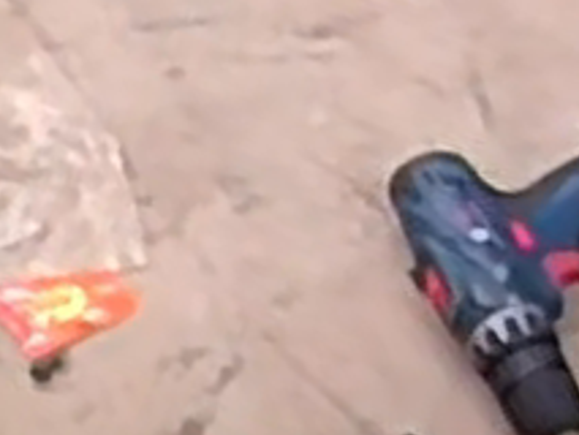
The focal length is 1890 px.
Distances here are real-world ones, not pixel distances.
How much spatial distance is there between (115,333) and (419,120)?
0.744ft

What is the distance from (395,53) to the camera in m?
1.11

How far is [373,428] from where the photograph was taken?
92.6 cm

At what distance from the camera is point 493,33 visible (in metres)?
1.11

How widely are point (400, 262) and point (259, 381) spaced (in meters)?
0.11

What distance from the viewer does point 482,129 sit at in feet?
3.52

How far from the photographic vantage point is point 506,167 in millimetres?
1057

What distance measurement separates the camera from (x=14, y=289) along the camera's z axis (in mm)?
969

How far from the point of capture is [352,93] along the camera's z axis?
1078mm

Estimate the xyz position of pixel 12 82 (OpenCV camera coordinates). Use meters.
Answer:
(-0.157, -0.076, 1.067)

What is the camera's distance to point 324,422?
928mm

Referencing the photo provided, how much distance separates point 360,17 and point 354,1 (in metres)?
0.01

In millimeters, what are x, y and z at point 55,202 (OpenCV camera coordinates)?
(-125, -8, 1010)

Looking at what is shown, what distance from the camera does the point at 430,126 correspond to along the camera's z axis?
1.07 m

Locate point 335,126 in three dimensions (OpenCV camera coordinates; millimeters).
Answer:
(26, -51, 1060)

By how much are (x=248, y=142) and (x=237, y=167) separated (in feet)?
0.07
